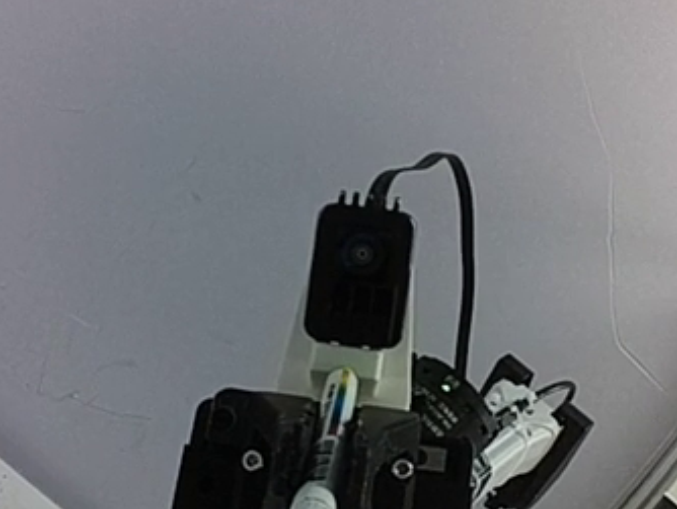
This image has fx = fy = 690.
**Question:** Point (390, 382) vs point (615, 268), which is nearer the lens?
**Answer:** Pretty sure it's point (390, 382).

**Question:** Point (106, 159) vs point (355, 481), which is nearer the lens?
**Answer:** Pretty sure it's point (355, 481).

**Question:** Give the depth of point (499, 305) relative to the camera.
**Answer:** Estimated at 74.0 cm.

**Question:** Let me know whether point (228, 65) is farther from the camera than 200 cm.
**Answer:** No.

